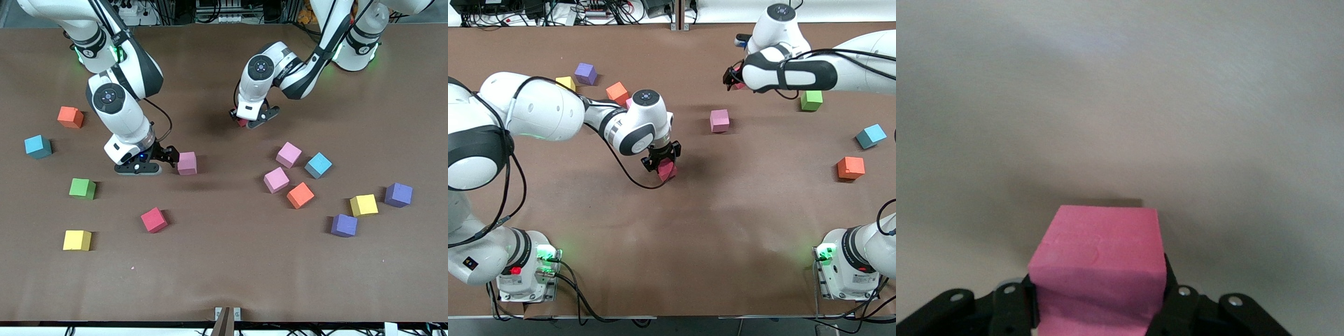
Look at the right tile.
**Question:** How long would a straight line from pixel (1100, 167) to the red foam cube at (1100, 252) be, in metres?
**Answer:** 0.065 m

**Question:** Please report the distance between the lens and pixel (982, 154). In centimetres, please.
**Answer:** 17.1 cm

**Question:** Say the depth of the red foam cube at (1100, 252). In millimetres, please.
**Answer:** 120 mm

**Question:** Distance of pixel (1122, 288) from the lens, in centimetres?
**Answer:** 11.4 cm

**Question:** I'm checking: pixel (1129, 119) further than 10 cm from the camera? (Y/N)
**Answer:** Y

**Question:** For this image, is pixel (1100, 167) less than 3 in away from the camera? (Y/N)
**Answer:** N

